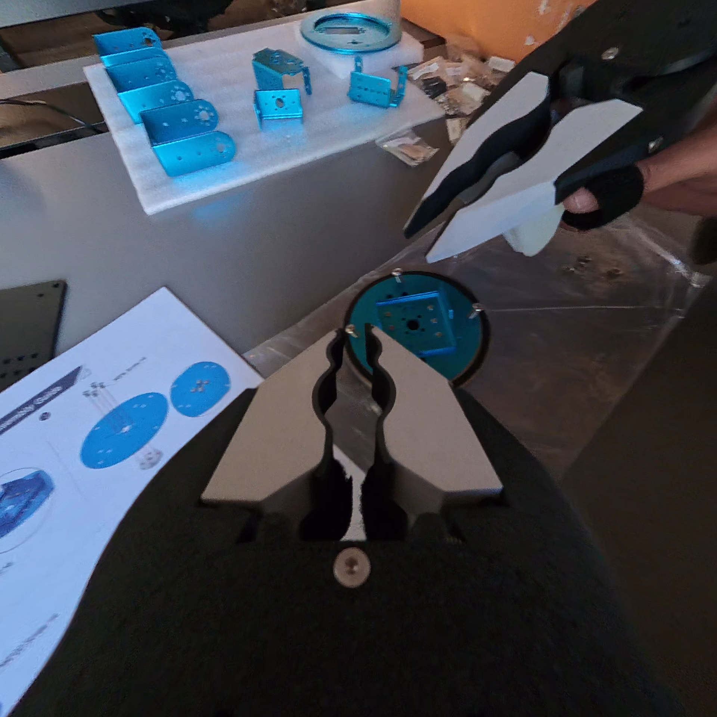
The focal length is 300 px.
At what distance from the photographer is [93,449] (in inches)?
6.68

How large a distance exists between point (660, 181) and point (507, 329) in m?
0.100

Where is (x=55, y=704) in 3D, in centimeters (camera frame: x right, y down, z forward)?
(-4.0, 4.5, 3.9)

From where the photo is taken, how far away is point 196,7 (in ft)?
4.019

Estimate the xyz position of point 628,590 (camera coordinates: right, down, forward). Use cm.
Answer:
(13.0, 11.2, 14.5)

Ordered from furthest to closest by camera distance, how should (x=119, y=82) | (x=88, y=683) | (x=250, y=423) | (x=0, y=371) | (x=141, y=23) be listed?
(x=141, y=23) → (x=119, y=82) → (x=0, y=371) → (x=250, y=423) → (x=88, y=683)

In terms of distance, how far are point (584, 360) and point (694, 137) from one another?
0.392 feet

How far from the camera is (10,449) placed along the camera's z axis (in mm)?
168

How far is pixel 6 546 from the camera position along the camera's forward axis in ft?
0.486

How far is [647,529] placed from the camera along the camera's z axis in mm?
156

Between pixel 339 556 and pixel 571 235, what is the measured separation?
0.296m

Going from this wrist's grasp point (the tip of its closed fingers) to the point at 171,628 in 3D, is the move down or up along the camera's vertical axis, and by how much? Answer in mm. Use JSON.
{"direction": "down", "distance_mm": 53}

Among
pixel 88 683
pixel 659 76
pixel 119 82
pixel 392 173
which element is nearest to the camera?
pixel 88 683

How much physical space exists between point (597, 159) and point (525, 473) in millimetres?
142

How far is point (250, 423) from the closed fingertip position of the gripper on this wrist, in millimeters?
83

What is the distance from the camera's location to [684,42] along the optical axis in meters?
0.121

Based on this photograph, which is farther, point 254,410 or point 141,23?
point 141,23

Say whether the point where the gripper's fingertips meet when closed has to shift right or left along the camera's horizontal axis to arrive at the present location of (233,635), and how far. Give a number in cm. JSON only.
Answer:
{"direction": "left", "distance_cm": 1.8}

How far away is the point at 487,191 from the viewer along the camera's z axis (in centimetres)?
15.3

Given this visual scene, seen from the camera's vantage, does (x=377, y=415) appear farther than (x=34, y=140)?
No

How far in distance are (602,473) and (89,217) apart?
412 millimetres

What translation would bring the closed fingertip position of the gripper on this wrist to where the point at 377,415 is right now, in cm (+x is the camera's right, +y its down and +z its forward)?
(1.2, 4.9, 2.8)

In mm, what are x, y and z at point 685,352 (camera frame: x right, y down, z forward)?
(218, -4, 201)

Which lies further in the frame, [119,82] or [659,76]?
[119,82]

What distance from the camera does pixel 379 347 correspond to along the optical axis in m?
0.117

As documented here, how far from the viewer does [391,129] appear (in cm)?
30.5

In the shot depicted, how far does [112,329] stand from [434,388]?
0.730 feet
